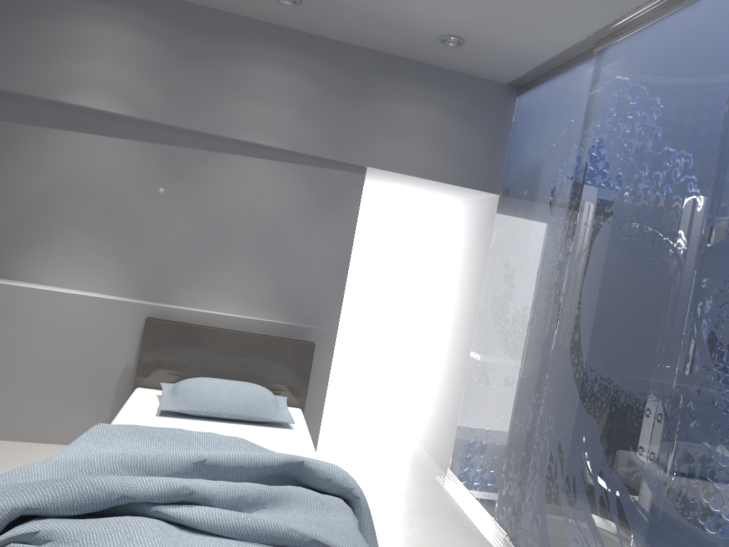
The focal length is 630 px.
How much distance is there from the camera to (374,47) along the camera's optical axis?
4056mm

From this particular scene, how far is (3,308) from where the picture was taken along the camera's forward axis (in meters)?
3.60

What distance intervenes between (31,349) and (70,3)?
2.03 m

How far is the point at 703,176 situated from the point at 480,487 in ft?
7.54

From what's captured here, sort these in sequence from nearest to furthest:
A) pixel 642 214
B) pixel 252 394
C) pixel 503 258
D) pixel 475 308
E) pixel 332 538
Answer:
1. pixel 332 538
2. pixel 642 214
3. pixel 252 394
4. pixel 503 258
5. pixel 475 308

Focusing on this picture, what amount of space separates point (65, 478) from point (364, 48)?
124 inches

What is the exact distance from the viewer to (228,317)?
398 centimetres

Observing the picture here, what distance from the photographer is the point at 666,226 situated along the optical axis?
2.52m

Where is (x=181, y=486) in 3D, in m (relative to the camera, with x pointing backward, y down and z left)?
(-2.03, 0.68, 0.59)

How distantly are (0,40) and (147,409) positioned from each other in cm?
228

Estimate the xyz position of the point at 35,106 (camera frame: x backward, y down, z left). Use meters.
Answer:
(-3.78, -1.00, 1.97)

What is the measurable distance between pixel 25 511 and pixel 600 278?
2427mm

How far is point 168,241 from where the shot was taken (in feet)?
13.0

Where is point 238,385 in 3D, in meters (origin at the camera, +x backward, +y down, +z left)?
(-3.52, 0.62, 0.70)

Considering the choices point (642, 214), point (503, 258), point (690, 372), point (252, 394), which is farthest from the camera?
point (503, 258)

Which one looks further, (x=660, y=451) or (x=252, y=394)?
(x=252, y=394)

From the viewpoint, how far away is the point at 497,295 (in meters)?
4.07

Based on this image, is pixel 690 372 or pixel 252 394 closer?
pixel 690 372

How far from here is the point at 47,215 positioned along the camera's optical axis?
3.82 metres

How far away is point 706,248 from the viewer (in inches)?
88.6

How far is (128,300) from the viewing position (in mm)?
3842

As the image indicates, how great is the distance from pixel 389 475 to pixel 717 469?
8.26 ft
